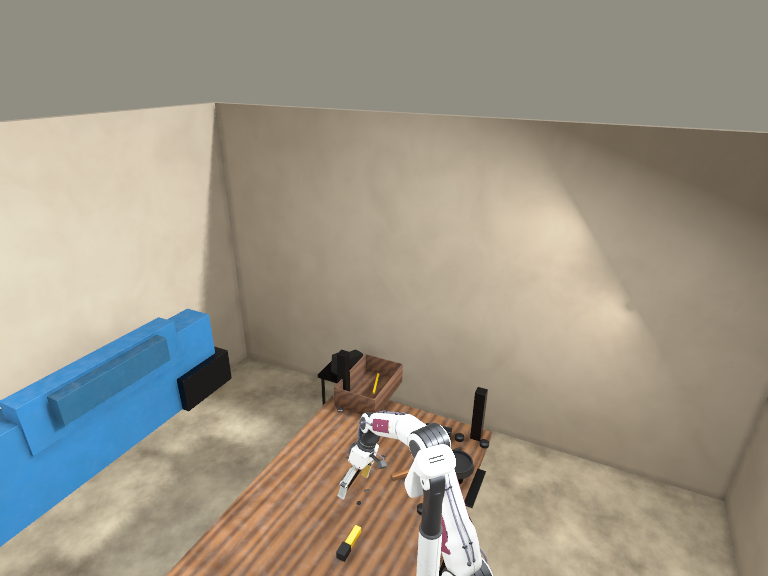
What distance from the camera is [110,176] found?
2830 mm

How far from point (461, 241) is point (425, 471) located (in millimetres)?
2188

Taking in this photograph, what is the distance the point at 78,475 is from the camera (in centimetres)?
239.7

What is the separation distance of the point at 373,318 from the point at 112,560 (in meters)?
2.060

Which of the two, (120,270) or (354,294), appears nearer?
(120,270)

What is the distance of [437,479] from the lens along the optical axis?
1007 mm

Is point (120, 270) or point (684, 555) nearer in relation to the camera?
point (684, 555)

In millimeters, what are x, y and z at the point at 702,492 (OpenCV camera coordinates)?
(1936, 1243, 2967)

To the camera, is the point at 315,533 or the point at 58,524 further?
the point at 58,524

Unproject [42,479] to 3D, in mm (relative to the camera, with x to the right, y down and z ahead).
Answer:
(-1561, 875, 2231)

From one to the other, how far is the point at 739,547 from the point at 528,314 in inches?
63.37

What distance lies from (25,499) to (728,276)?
350.2cm

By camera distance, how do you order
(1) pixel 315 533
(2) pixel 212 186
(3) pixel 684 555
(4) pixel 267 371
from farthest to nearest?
(4) pixel 267 371, (2) pixel 212 186, (3) pixel 684 555, (1) pixel 315 533

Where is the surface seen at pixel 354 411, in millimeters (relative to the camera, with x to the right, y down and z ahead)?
(-153, 640, 2528)

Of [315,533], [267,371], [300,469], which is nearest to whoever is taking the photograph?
[315,533]

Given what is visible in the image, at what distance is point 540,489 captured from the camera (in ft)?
9.836

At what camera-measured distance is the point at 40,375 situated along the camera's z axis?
2.679m

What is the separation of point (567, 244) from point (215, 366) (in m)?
2.250

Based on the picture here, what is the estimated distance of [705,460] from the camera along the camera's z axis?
2.884 metres

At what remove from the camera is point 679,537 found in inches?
106.41

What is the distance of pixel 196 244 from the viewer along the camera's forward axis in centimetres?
353.1

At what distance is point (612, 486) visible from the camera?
3.025 metres

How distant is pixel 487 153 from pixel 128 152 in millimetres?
2111
